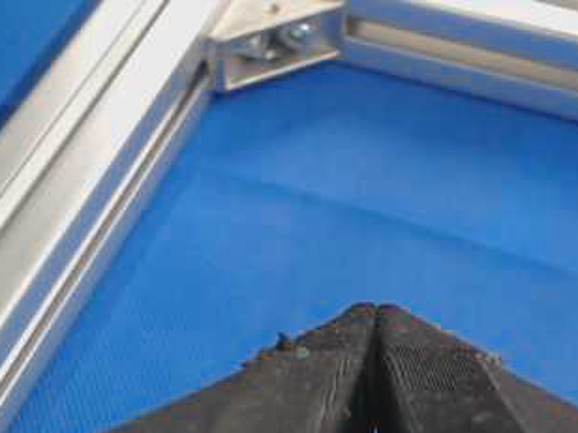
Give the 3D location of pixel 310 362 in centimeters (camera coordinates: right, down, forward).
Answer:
(0.2, 1.4, 11.6)

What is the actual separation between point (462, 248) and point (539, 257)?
0.02 meters

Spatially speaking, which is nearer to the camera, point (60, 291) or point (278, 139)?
point (60, 291)

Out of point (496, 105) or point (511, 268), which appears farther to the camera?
point (496, 105)

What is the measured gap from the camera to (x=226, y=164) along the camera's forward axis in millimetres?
327

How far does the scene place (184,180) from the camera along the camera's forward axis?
32.3cm

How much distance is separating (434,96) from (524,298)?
7.8 cm

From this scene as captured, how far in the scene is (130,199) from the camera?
0.31 meters

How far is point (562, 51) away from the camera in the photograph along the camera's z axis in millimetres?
330

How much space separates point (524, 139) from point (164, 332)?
11.8 centimetres

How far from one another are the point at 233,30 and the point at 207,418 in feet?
0.83

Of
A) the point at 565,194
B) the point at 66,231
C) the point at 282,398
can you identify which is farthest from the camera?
the point at 565,194

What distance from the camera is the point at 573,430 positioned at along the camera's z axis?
0.296 ft

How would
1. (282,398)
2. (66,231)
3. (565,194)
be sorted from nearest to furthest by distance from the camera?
(282,398), (66,231), (565,194)

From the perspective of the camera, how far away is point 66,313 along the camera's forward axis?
0.932 feet

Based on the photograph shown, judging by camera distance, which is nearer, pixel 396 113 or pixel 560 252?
pixel 560 252

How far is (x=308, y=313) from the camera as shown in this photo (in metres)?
0.29

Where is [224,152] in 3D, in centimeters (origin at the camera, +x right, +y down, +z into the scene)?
(-1.8, -1.7, 33.0)

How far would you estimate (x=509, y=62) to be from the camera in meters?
0.34

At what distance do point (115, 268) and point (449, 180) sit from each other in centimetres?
9.3

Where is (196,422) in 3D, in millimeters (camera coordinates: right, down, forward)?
(-7, 16, 93)

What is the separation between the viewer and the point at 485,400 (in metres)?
0.10
